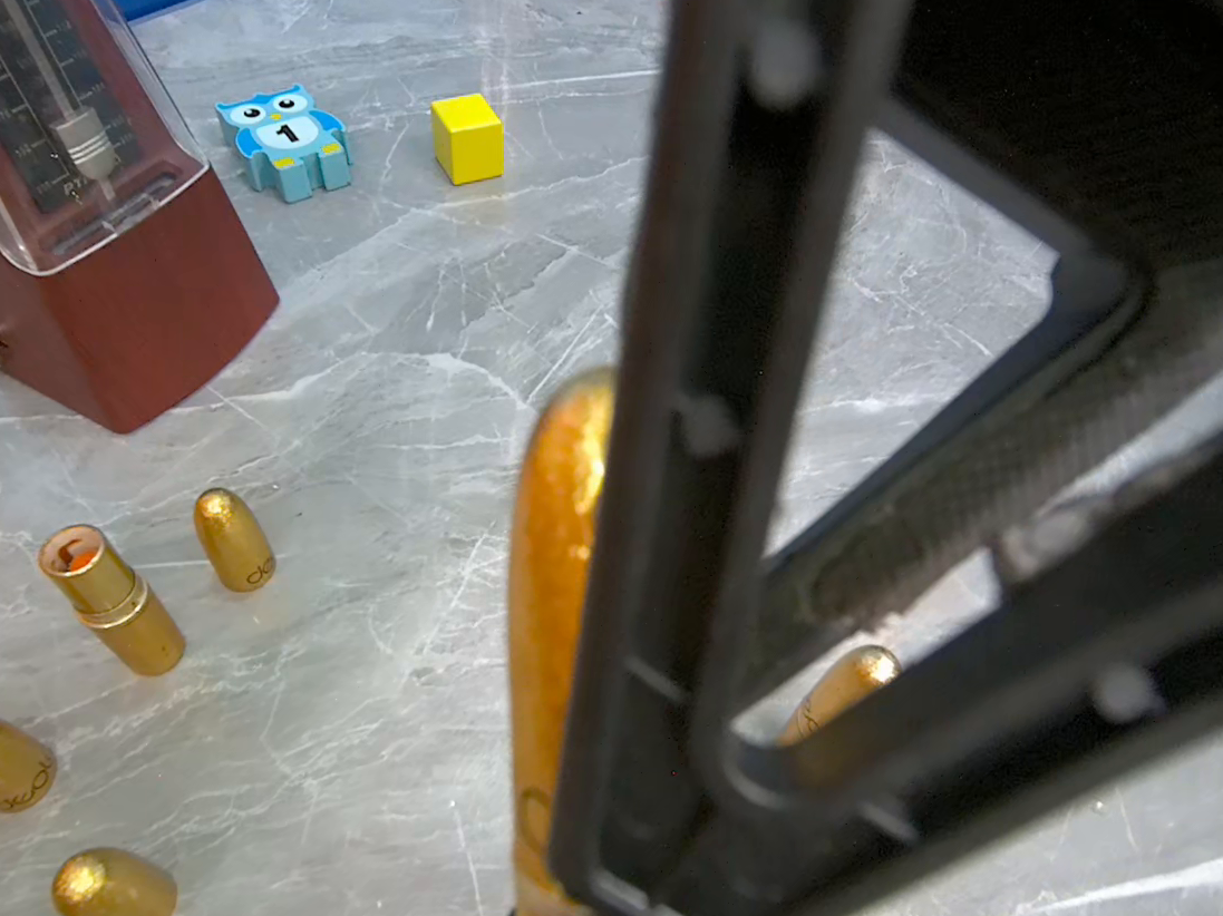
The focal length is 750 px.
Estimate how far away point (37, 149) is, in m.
0.243
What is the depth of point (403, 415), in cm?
32.0
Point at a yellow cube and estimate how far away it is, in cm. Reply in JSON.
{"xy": [464, 120], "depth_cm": 39.6}
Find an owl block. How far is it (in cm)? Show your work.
Pixel: (293, 144)
Edges: (242, 156), (345, 130)
Span in pixels = √((345 − 242)² + (156 − 130)²) = 106 px
True span ≈ 5.2 cm
Distance from the camera = focal length × true span / span in pixels = 750 × 5.2 / 106 = 36.8 cm
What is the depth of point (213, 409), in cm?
31.1
